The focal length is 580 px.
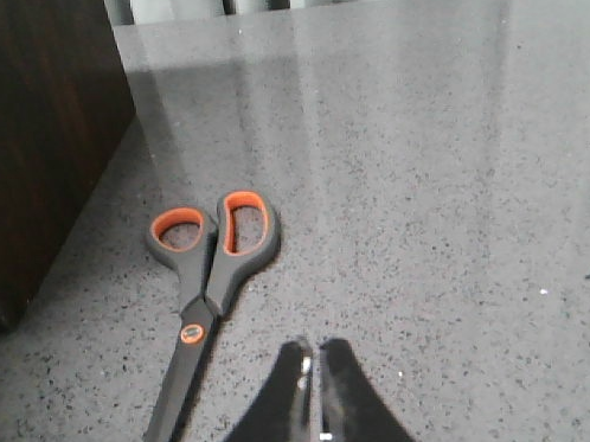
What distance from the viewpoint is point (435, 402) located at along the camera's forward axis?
0.236 meters

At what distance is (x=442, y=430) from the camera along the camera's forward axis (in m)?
0.226

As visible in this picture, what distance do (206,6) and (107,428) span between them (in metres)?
0.563

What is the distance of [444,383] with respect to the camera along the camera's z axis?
0.243 meters

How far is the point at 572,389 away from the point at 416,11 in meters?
0.504

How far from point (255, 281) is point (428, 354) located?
101mm

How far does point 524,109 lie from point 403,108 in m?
0.089

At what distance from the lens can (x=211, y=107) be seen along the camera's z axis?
19.49 inches

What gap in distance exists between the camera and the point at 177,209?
35.5cm

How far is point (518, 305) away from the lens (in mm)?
274

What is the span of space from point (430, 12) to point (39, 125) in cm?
45.0

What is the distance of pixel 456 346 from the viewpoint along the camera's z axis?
0.258 metres

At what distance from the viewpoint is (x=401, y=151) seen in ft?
1.319

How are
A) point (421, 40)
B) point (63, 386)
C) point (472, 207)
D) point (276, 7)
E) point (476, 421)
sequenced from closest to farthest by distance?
point (476, 421)
point (63, 386)
point (472, 207)
point (421, 40)
point (276, 7)

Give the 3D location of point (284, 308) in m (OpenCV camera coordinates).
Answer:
(-0.005, 0.044, 0.292)

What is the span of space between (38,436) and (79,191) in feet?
0.569

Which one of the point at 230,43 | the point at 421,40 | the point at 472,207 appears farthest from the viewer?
the point at 230,43

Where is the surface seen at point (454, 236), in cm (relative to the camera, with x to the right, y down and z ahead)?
(8.9, 0.9, 32.1)

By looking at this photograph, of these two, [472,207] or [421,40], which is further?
[421,40]

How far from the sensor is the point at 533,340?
0.840 feet

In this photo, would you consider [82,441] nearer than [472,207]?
Yes

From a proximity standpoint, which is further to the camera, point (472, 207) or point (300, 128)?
point (300, 128)

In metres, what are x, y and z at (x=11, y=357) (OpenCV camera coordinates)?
(-0.136, 0.065, 0.285)
